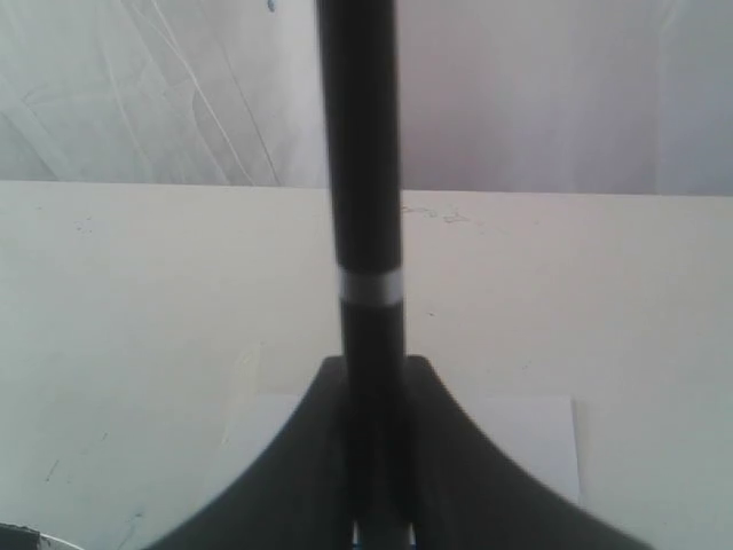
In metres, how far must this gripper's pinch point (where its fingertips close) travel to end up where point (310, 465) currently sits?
0.04

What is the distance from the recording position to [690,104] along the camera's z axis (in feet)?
1.47

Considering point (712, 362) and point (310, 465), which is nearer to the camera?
point (310, 465)

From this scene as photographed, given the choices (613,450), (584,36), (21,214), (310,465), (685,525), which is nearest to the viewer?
(310,465)

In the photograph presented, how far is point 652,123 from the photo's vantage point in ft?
1.54

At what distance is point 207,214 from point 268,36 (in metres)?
0.18

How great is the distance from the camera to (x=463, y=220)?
45.3 cm

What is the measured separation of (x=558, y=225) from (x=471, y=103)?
158 mm

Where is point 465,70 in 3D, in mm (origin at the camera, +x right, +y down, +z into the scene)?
(88, -158, 497)

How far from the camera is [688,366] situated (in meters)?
0.31

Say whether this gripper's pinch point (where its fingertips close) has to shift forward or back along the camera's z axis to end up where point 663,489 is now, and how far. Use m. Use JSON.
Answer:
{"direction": "forward", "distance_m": 0.151}

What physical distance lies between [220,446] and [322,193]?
10.13 inches

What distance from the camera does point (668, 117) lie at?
1.516 ft

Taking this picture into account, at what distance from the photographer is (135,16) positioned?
60.8cm

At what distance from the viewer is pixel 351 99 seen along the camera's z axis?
0.244 ft

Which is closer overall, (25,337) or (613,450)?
(613,450)

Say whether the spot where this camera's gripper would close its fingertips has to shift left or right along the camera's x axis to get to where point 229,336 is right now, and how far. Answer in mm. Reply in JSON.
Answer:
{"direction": "left", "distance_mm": 104}

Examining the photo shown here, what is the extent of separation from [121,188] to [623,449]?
0.58m

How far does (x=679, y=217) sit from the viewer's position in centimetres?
39.3

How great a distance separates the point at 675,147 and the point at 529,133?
0.388 feet

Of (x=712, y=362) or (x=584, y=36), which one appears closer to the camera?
(x=712, y=362)

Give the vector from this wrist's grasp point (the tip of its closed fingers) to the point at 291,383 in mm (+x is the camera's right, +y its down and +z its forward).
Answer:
(-51, 55, 260)

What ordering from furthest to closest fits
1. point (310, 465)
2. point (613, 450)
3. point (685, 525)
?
point (613, 450)
point (685, 525)
point (310, 465)

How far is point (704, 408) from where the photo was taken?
0.29m

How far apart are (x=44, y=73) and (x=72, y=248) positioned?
29.6 cm

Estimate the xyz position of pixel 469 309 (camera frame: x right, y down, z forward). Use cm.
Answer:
(7.1, 4.0, 38.4)

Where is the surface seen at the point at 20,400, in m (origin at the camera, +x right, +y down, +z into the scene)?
(-0.267, 0.116, 0.440)
